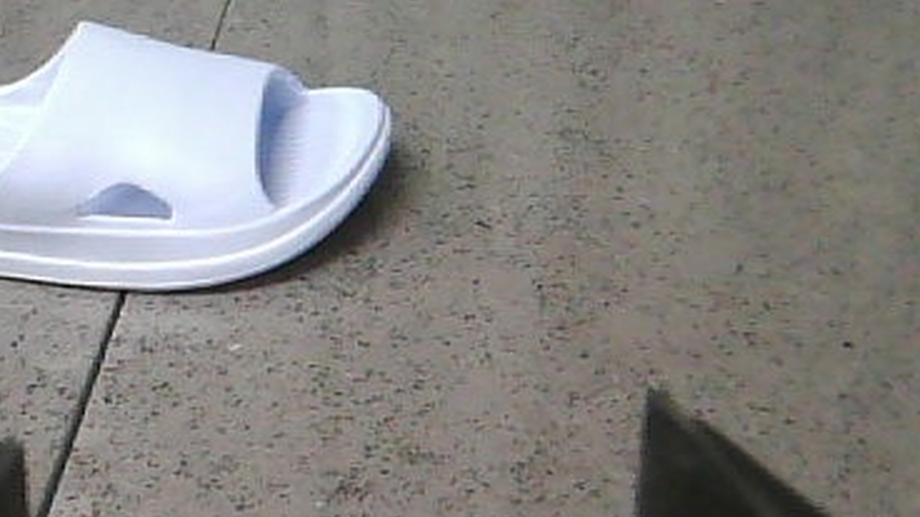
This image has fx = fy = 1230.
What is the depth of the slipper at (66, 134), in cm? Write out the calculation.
Actual size ≈ 9.5 cm
Opposite edges: (51, 282), (78, 26)
Size in the image = √((78 - 51)² + (282 - 26)²) = 257 px
Depth = focal length × actual size / size in the image = 1230 × 9.5 / 257 = 45.5 cm
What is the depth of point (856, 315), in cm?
40.3
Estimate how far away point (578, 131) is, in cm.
50.1
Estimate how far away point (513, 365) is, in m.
0.390
